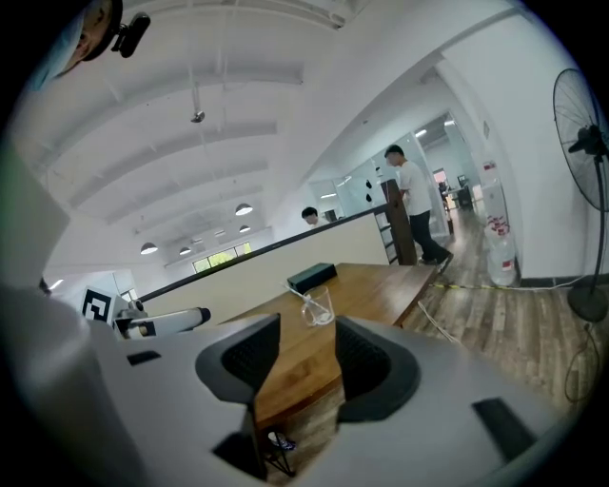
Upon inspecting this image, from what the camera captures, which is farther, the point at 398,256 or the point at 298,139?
the point at 298,139

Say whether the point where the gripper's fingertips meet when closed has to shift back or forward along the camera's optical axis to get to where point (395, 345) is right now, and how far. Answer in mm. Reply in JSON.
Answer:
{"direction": "back", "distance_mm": 47}

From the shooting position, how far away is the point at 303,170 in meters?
2.784

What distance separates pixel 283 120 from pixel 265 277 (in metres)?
3.471

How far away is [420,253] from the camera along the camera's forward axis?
7.572 ft

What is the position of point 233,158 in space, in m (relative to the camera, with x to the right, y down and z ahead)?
(-1.936, -2.276, 3.236)

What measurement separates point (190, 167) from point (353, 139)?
429.6cm

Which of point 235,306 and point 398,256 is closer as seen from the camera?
point 235,306

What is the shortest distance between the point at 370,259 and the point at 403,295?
764 mm

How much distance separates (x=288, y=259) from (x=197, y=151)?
3508 millimetres

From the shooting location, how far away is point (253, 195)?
514.1 centimetres

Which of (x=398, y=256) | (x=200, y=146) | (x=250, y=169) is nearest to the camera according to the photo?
(x=398, y=256)

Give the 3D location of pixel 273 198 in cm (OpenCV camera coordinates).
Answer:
(-117.0, -162.0, 488.0)

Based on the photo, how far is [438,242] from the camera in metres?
2.334

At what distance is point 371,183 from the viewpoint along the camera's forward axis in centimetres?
365.2

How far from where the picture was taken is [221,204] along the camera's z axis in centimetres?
468.3

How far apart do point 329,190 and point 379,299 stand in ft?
14.117

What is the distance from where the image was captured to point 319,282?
0.723 metres

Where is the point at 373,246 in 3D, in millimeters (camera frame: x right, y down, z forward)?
(557, 24, 1131)

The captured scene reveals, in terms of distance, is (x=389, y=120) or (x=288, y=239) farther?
(x=389, y=120)

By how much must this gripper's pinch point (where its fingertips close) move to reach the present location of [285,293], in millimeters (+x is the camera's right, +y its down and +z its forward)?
(-109, 226, 672)

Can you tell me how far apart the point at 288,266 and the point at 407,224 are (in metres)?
1.544

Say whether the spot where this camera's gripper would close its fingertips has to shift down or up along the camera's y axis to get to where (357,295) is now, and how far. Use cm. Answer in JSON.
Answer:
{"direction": "down", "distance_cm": 13.7}

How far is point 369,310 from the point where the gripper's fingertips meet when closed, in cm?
36.6

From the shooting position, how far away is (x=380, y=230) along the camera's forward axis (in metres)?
1.190

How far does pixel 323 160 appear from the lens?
238.8cm

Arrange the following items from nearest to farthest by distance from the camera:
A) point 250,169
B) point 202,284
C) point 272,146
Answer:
point 202,284 < point 272,146 < point 250,169
